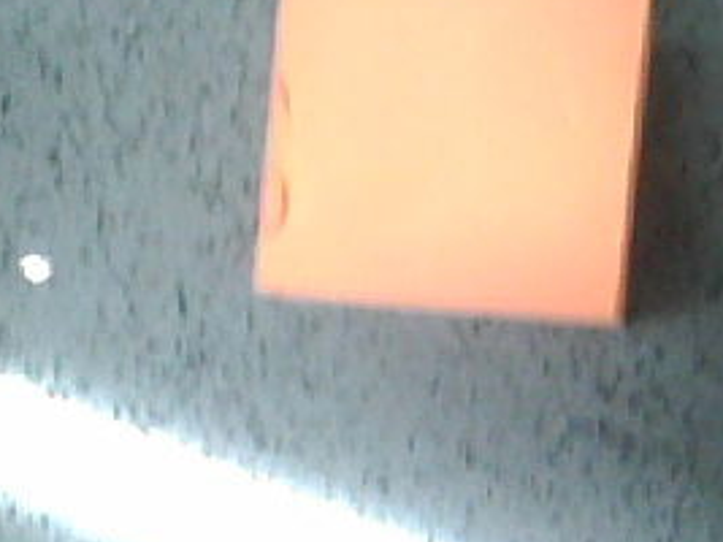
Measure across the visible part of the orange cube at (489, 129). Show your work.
True size: about 6.1 cm
Opposite edges: (272, 112), (636, 142)
Size in the image = sqrt((636 - 272)^2 + (142 - 112)^2) = 365 px
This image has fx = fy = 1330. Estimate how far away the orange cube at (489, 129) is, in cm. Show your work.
Distance from the camera = focal length * true size / size in the image = 1330 * 6.1 / 365 = 22.2 cm
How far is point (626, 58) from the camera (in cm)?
21.3
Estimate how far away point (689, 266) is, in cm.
26.9
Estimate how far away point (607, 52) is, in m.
0.214
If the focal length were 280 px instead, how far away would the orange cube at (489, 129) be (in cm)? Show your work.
Distance from the camera = focal length * true size / size in the image = 280 * 6.1 / 365 = 4.7 cm
